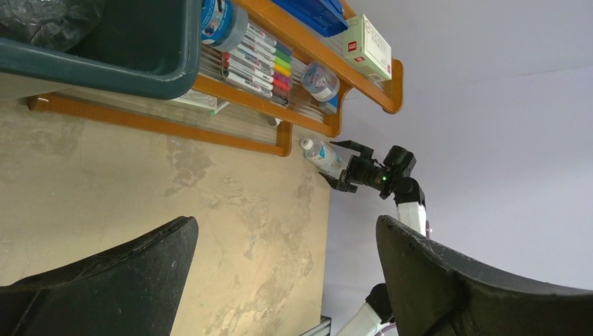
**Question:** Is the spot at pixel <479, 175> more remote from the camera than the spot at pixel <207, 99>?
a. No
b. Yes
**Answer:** b

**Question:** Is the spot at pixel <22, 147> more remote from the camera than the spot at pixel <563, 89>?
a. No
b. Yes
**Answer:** a

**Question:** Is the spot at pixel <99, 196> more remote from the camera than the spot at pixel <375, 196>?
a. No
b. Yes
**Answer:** a

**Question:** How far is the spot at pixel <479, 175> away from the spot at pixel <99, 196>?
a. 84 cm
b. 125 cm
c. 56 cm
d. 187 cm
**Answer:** a

